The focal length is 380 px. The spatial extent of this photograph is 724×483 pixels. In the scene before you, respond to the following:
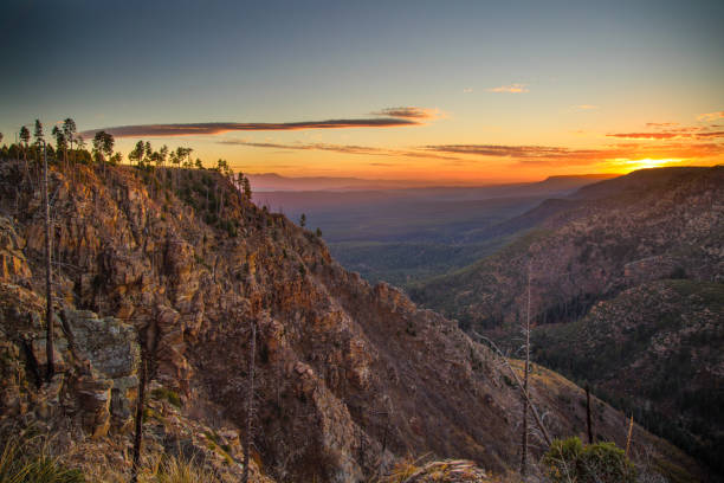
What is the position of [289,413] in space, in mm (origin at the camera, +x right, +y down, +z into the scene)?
(-5505, 13025, 28641)

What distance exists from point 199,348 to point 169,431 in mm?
11735

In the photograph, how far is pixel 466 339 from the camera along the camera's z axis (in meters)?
59.2

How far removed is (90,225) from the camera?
2575 centimetres

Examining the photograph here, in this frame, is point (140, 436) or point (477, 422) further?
point (477, 422)

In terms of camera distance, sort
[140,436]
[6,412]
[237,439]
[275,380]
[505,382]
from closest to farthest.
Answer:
[140,436] < [6,412] < [237,439] < [275,380] < [505,382]

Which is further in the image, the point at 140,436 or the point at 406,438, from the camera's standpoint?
the point at 406,438

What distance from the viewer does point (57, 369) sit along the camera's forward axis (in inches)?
577

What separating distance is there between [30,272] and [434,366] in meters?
40.1

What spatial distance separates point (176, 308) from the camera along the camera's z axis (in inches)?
1149

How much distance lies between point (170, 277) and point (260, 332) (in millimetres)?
8368

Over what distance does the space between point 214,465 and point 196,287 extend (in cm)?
1805

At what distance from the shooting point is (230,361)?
2936cm

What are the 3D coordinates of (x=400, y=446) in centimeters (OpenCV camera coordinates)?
(333, 1776, 3275)

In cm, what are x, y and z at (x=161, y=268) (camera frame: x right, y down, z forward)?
(-1575, 209, 2973)

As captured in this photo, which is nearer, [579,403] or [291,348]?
[291,348]

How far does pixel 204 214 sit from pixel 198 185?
253 inches

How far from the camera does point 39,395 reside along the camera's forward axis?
13578 mm

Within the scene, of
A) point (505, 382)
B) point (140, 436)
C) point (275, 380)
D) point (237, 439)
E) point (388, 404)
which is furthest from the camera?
point (505, 382)

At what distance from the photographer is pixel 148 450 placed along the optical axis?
1471cm

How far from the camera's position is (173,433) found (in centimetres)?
1797

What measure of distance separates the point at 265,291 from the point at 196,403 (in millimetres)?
12229

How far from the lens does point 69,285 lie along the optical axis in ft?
76.6
